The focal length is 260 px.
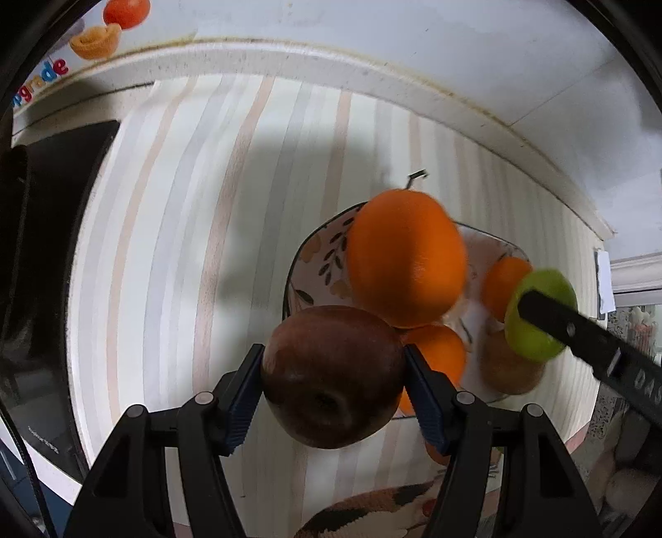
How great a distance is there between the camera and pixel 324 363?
0.074m

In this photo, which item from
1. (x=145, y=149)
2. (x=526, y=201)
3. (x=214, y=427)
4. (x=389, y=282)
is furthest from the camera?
(x=526, y=201)

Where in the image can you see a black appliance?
(45, 265)

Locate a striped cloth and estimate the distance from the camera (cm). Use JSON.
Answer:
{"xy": [198, 257], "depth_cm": 17.1}

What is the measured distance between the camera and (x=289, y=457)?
0.170 m

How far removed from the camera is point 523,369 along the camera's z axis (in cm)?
15.9

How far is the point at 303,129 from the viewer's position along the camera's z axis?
0.199 metres

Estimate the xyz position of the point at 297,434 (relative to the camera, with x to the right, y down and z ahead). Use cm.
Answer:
(-1.3, 5.6, 8.0)

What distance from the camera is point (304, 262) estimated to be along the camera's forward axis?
0.164m

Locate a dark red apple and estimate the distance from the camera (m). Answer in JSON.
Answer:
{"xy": [331, 377], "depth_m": 0.073}

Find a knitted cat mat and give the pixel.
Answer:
(372,513)

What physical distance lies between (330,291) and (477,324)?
5.88 inches

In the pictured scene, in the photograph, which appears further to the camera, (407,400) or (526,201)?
(526,201)

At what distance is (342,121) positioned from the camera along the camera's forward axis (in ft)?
0.689

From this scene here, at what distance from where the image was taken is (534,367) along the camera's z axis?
0.514 feet

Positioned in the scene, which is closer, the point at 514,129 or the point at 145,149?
the point at 145,149

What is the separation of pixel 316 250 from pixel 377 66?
19.8 centimetres

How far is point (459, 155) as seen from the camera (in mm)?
243

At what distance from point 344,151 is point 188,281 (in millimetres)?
170

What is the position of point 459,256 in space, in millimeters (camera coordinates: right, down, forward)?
(74, -14, 134)

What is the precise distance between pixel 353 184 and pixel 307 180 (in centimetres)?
3.9
